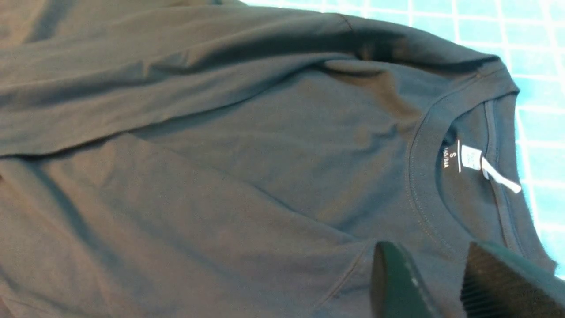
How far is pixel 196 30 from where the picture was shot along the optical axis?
1.436ft

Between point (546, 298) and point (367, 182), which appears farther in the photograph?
point (367, 182)

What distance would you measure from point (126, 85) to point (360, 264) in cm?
28.1

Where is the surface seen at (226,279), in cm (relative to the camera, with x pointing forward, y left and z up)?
(30.9, 5.0, -8.7)

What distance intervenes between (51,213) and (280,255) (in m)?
0.194

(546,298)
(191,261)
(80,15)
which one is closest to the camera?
(546,298)

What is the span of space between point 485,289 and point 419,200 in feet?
0.810

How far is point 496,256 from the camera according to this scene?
9.8 cm

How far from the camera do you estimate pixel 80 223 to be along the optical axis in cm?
33.1

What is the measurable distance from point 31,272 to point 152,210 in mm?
99

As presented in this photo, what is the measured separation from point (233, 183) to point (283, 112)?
8.8cm

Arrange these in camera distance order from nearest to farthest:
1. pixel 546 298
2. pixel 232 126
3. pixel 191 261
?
pixel 546 298 → pixel 191 261 → pixel 232 126

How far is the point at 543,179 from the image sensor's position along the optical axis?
13.62 inches

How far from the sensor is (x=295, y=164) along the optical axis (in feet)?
1.173

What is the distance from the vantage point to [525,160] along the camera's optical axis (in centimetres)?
35.7

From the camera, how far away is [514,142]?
1.189 ft

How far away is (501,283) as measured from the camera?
0.090 meters

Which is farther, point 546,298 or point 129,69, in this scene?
point 129,69

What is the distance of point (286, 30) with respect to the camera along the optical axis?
41.3 cm

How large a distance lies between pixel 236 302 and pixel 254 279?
2.1cm

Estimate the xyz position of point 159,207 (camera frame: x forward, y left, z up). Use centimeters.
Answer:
(33.8, 11.1, -3.5)

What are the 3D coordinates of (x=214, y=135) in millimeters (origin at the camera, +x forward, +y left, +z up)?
(372, 71, 28)

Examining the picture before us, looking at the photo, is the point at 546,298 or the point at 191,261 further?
the point at 191,261
